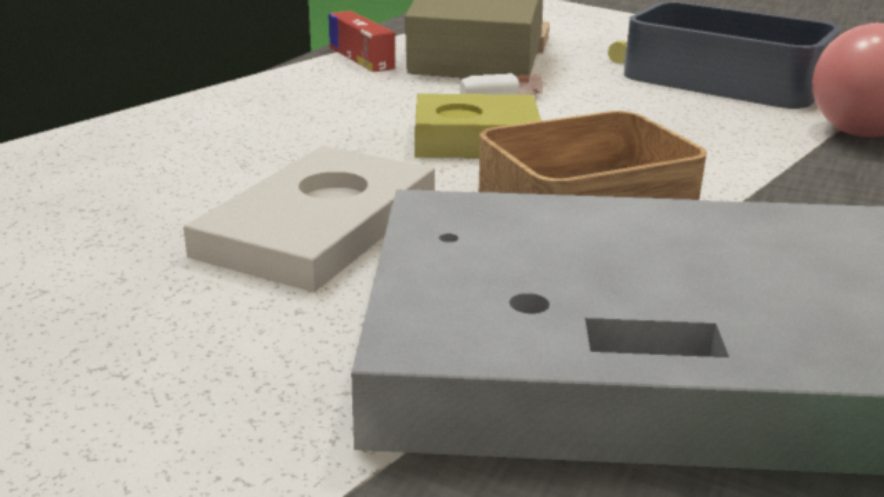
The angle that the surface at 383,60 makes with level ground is 90 degrees.
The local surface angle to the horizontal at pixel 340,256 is 90 degrees.
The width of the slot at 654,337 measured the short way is 1.8 cm.
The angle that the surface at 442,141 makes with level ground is 90 degrees.
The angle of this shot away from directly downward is 63 degrees.
